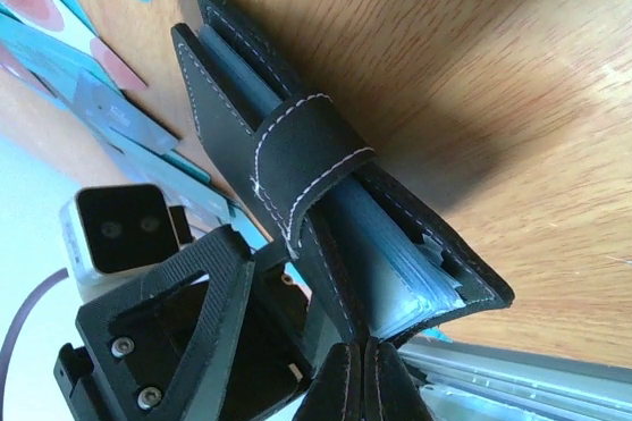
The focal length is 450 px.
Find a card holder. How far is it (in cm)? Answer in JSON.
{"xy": [278, 140], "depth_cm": 9.7}
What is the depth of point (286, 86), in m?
0.100
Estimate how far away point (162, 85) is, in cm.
17.7
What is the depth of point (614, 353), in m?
0.179
